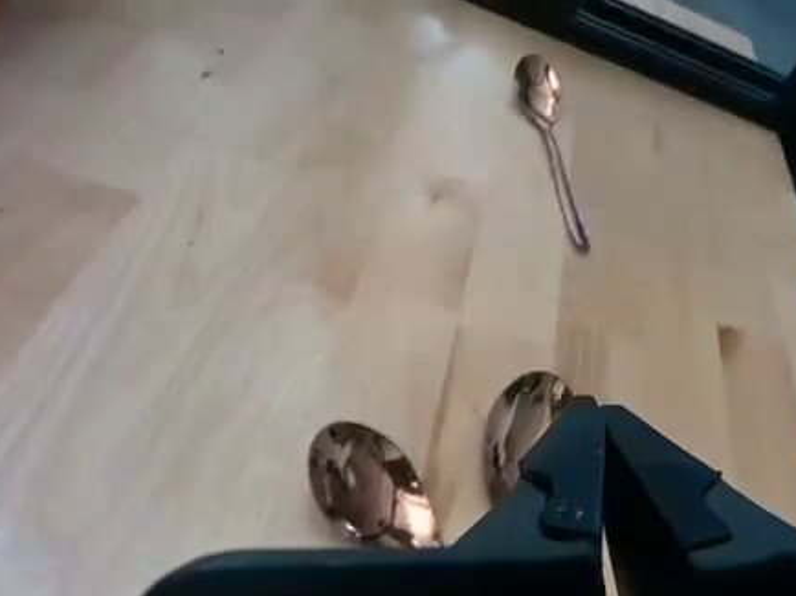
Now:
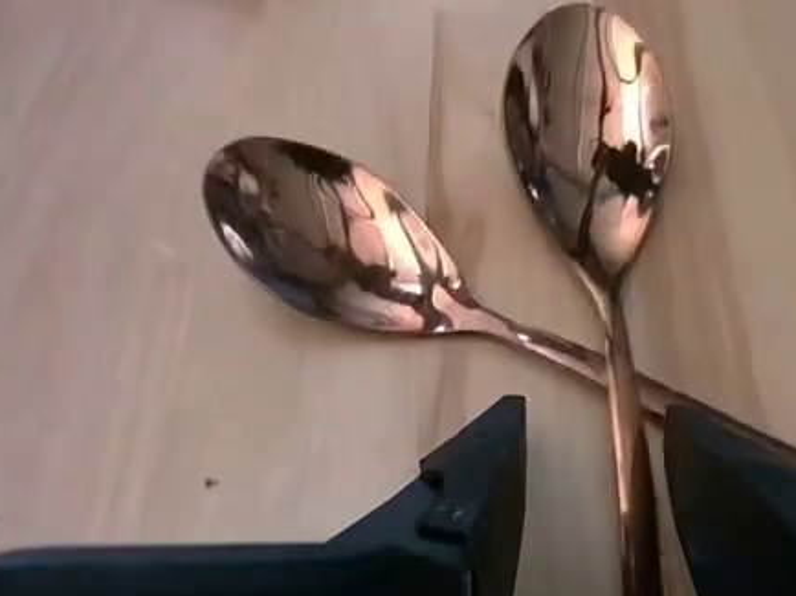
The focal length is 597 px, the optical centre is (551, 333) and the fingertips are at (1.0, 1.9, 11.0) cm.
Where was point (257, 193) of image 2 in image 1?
[345, 469]
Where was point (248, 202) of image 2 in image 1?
[340, 476]
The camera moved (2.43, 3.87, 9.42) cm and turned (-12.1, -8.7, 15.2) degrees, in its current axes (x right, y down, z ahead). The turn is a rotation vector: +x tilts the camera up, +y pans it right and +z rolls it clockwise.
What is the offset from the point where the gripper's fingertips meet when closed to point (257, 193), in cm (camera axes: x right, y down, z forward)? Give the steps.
In image 1: (345, 469)
Lens distortion: small
Without the rotation = (345, 469) rotated by (12.1, 8.7, -15.2) degrees = (470, 373)
Disparity in x = 470 − 257 = 213 px
Pixels from centre = 470 − 551 = -81 px
Depth = (focal length × move right − pixels from centre × move ahead) ÷ disparity = (597 × 2.43 − (-81) × 9.42) ÷ 213 = (1450.71 − (-763.02)) ÷ 213 = 2213.73 ÷ 213 = 10.4 cm
Right of the camera = (x − centre x) × depth ÷ focal length = (257 − 551) × 10.4 ÷ 597 = -5.1 cm
Down from the camera = (y − centre y) × depth ÷ focal length = (193 − 333) × 10.4 ÷ 597 = -2.4 cm
Offset = (right, down, depth) − fingertips = (-5.1, -2.4, 10.4) − (1.0, 1.9, 11.0) = (-6.1, -4.3, -0.6) cm
Is that point where the fingertips would close? no
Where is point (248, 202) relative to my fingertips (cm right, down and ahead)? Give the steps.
In image 1: (340, 476)
Lens distortion: small
Without the rotation = (340, 476) rotated by (12.1, 8.7, -15.2) degrees = (467, 381)
Disparity in x = 467 − 248 = 219 px
Pixels from centre = 467 − 551 = -84 px
Depth = (focal length × move right − pixels from centre × move ahead) ÷ disparity = (597 × 2.43 − (-84) × 9.42) ÷ 219 = (1450.71 − (-791.28)) ÷ 219 = 2241.99 ÷ 219 = 10.2 cm
Right of the camera = (x − centre x) × depth ÷ focal length = (248 − 551) × 10.2 ÷ 597 = -5.2 cm
Down from the camera = (y − centre y) × depth ÷ focal length = (202 − 333) × 10.2 ÷ 597 = -2.2 cm
Offset = (right, down, depth) − fingertips = (-5.2, -2.2, 10.2) − (1.0, 1.9, 11.0) = (-6.2, -4.1, -0.8) cm
Is that point where the fingertips would close? no
